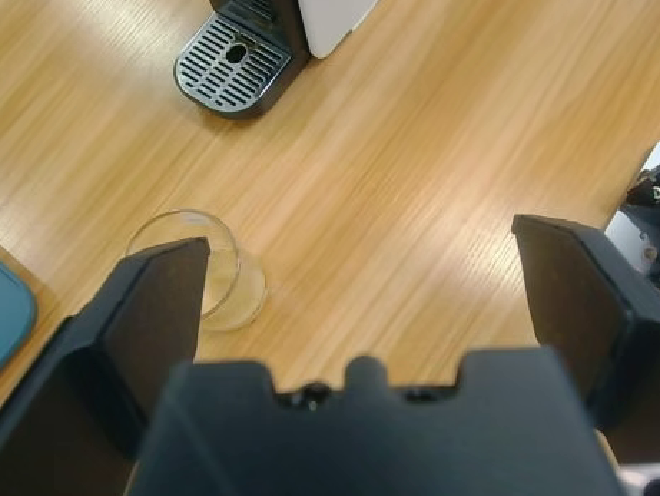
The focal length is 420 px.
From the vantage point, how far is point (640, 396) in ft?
0.244

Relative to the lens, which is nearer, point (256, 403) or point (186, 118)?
point (256, 403)

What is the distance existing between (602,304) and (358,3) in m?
0.369

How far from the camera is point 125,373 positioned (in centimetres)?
8.2

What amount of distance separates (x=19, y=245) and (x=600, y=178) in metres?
0.481

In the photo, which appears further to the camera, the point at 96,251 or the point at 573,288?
the point at 96,251

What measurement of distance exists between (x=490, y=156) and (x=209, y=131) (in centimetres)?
24.0

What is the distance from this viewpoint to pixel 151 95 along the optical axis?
0.397m

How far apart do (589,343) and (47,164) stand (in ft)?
1.432

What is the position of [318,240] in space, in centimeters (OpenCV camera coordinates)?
(-0.9, -0.6, 34.5)

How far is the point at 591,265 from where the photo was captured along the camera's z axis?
3.33 inches

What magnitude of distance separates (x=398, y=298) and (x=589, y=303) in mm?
242

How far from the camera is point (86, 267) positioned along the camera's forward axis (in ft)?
1.183

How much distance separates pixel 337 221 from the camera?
0.348 metres

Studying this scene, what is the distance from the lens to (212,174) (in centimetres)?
37.0

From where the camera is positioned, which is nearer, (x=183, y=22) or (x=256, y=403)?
(x=256, y=403)

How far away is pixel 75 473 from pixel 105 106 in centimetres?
39.6

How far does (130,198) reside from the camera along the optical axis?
1.222 ft

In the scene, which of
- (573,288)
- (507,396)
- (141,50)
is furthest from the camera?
(141,50)

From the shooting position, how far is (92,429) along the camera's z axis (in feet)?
0.259

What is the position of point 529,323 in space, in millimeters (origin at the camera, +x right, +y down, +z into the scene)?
(150, 57, 309)

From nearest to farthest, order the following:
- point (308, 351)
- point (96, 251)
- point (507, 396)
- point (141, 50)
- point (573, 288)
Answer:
point (507, 396)
point (573, 288)
point (308, 351)
point (96, 251)
point (141, 50)

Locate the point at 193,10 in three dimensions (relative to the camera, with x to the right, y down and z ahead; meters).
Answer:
(-0.125, -0.220, 0.416)
